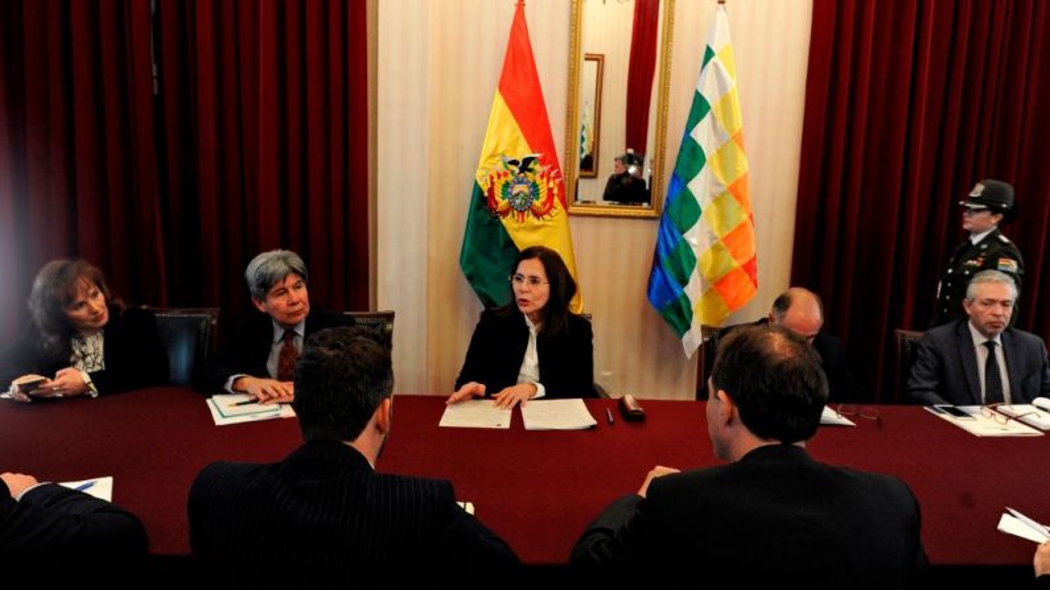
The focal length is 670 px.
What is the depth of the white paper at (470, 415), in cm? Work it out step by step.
Edge pixels: (442, 412), (511, 415)
Physical size ≈ 21.5 cm
Apparent size = √((511 - 442)² + (415 - 412)²) = 69 px
Depth = focal length · physical size / apparent size = 670 · 21.5 / 69 = 208.8 cm
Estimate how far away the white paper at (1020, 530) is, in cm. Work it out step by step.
Edge pixels: (999, 519), (1046, 540)
Physical size ≈ 11.4 cm
Apparent size = √((1046 - 999)² + (540 - 519)²) = 51 px
Depth = focal length · physical size / apparent size = 670 · 11.4 / 51 = 149.8 cm
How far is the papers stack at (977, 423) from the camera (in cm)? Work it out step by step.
Edge pixels: (924, 406), (1044, 434)
Physical size ≈ 39.0 cm
Apparent size = √((1044 - 924)² + (434 - 406)²) = 123 px
Depth = focal length · physical size / apparent size = 670 · 39.0 / 123 = 212.4 cm
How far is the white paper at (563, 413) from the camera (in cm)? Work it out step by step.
Edge pixels: (522, 420), (596, 420)
Physical size ≈ 23.3 cm
Apparent size = 596 - 522 = 74 px
Depth = focal length · physical size / apparent size = 670 · 23.3 / 74 = 211.0 cm
